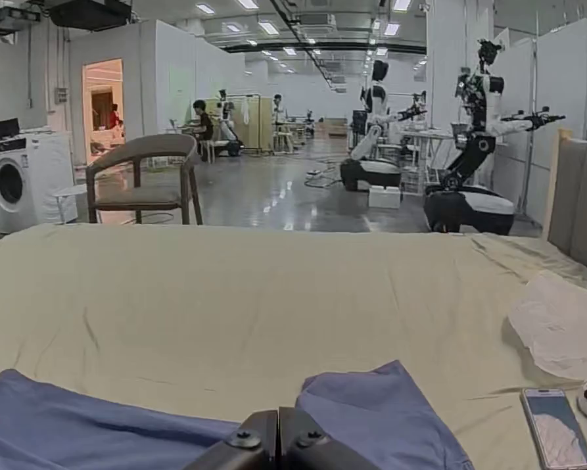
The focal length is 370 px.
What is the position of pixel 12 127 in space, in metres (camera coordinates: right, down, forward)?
(-5.815, -2.322, 6.153)

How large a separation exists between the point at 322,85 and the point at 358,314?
7610 millimetres

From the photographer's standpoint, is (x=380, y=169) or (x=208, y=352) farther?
(x=380, y=169)

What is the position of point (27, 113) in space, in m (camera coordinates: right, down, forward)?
(-5.824, -2.753, 6.601)

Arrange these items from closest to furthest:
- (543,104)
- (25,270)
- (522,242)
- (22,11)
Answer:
(25,270)
(522,242)
(543,104)
(22,11)

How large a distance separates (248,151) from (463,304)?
23.616ft

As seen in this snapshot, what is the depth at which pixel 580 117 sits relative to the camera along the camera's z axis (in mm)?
2151

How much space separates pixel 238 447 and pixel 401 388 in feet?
1.464

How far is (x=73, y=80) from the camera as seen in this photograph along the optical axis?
6915 mm

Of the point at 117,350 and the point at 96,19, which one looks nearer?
the point at 117,350

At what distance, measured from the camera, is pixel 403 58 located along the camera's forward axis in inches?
278.98

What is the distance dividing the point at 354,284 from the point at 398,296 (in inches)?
4.17

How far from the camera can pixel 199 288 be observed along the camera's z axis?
2.534ft

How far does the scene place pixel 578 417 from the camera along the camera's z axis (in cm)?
38.0

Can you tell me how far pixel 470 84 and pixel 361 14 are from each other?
20.381 feet

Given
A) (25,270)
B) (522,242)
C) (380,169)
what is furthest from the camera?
(380,169)

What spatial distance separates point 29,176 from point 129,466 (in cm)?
302.5

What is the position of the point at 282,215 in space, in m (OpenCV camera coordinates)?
(-0.096, -0.175, 3.418)

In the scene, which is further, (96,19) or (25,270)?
(96,19)

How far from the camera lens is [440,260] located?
3.066ft

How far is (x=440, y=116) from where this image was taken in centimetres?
562.6

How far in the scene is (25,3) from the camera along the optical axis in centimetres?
534.3

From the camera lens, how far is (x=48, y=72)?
6.363m
